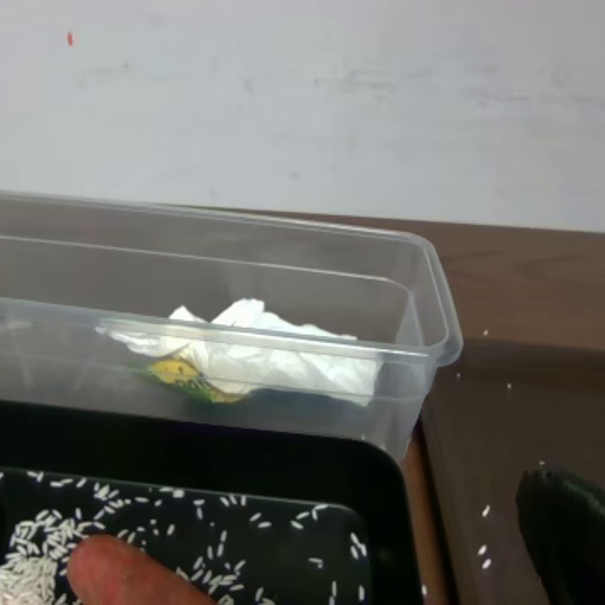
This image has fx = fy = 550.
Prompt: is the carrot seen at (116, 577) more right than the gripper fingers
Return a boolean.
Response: False

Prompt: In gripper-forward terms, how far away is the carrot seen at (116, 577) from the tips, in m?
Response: 0.073m

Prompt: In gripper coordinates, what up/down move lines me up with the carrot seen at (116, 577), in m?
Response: Down by 0.119m

